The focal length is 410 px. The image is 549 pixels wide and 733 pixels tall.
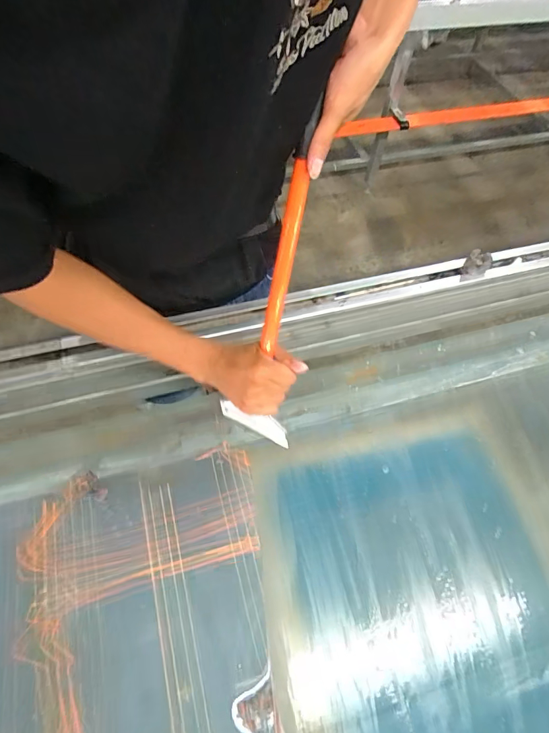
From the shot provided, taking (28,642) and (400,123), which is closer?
(28,642)

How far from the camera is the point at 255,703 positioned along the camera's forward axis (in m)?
0.402

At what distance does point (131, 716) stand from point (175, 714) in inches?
1.67

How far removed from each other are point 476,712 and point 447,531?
0.173 meters

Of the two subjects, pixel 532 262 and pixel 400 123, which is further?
pixel 400 123

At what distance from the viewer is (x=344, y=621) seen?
17.62 inches

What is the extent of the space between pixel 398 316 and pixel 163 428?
40.8cm

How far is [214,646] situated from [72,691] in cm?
14.1

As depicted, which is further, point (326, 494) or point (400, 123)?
point (400, 123)

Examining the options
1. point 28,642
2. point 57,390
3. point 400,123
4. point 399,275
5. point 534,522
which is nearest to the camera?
point 28,642

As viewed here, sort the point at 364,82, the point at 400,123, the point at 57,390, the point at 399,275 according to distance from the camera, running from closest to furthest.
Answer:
the point at 364,82
the point at 57,390
the point at 399,275
the point at 400,123

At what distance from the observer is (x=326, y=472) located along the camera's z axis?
20.85 inches

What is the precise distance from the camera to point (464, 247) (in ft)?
6.165

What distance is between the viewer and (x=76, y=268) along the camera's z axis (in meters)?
0.425

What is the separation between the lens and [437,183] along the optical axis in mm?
2057

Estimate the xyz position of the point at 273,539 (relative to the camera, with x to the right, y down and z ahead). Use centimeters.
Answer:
(-0.1, 20.8, 48.9)

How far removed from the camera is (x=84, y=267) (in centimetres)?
43.2

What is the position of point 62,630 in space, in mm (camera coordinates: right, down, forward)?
(-222, 276, 425)

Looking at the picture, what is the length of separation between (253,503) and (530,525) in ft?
1.136

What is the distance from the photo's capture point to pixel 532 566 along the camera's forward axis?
48.0 cm

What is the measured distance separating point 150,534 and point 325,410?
0.277 m

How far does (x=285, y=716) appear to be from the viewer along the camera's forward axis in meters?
0.404

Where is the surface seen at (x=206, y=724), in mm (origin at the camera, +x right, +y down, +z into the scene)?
(-67, 348, 395)
